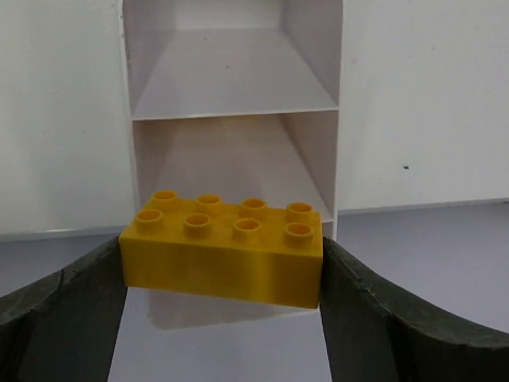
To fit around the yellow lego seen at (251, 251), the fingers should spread 31 mm.
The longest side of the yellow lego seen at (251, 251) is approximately 60 mm.
